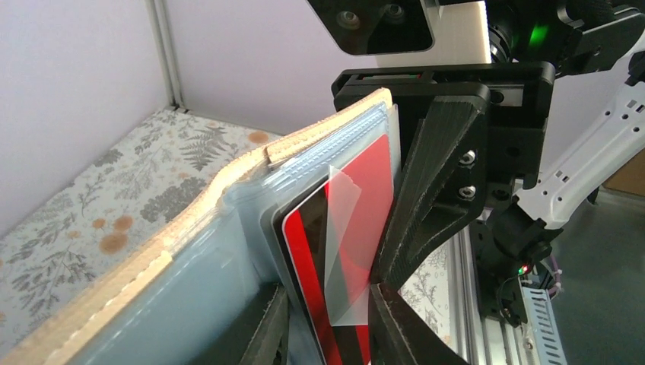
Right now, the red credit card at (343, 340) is 0.02m from the gripper tips.
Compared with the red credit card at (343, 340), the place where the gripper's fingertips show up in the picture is higher.
